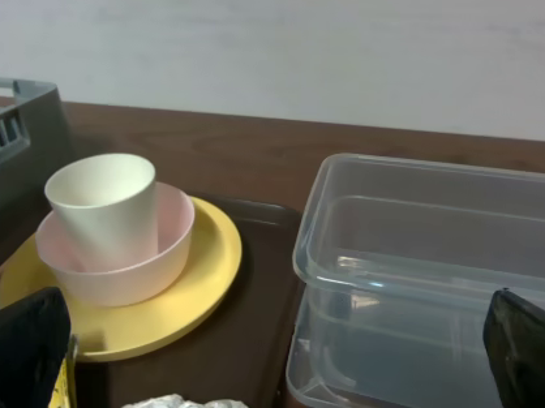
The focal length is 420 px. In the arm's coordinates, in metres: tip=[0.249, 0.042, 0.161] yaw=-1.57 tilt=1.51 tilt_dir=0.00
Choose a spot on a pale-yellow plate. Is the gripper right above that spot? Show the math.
Pale-yellow plate: pixel (197, 284)
Spot straight below the gripper: below the image
Offset right in the image ~ -0.066 m
Offset up in the image ~ 0.182 m
Image right, in the arm's axes = (cos(yaw), sin(yaw)) = (cos(-1.57), sin(-1.57)) = (0.001, -1.000)
Image up, in the arm's axes = (-sin(yaw), cos(yaw)) = (1.000, 0.001)
Move = offset right * image right + offset up * image up = -0.066 * (0.001, -1.000) + 0.182 * (1.000, 0.001) = (0.182, 0.066) m
New position = tip + move = (0.249, 0.042) + (0.182, 0.066) = (0.431, 0.108) m
Distance to move = sqrt(0.182**2 + 0.066**2) = 0.194 m
Lined up (within 0.02 m)? 0.194 >= 0.02, so no
